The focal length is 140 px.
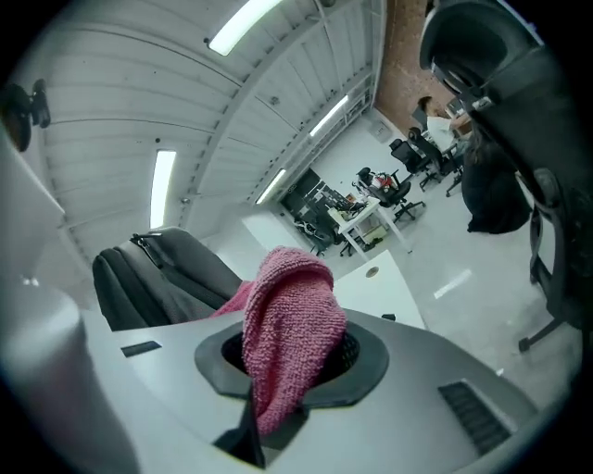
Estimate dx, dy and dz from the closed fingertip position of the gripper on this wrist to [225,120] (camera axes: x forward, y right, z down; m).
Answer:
(1.354, -0.910, -1.570)

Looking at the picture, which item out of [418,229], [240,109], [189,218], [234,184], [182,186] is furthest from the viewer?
[234,184]

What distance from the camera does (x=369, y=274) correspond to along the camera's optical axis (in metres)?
0.49

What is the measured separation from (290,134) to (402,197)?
2749 mm

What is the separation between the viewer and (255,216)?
414.0 centimetres

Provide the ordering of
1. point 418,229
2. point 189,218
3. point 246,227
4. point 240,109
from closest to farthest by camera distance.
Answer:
point 240,109 → point 418,229 → point 189,218 → point 246,227

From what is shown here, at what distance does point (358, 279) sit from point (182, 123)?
2.26 m

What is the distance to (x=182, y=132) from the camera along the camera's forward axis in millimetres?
1235

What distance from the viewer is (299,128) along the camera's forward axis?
290.9 centimetres

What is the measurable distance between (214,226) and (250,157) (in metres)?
2.33

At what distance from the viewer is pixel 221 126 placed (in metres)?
1.51

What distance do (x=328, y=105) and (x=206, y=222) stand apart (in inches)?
167.05

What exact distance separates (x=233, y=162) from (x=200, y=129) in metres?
1.05

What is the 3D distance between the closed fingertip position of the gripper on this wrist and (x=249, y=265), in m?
4.10

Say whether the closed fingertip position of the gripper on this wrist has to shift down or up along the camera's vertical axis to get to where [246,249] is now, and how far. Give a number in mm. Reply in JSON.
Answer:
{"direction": "down", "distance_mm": 373}

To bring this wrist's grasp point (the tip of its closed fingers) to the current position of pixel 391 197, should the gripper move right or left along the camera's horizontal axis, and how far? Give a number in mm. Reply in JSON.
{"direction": "right", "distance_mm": 1670}

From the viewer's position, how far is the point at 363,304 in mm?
384

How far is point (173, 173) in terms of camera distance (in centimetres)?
159.0

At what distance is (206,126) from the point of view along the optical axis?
55.60 inches

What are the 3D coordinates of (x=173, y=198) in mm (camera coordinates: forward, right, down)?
(1928, -2060, -611)

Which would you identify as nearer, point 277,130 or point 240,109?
point 240,109

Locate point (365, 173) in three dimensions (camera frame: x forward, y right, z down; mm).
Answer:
(2404, 1364, -1165)

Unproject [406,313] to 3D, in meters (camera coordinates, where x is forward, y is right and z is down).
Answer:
(0.240, 0.250, 0.178)

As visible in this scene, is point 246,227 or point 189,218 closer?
point 189,218

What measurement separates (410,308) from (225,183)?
3.33 meters

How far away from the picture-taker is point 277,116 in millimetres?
2140

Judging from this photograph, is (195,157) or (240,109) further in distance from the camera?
(195,157)
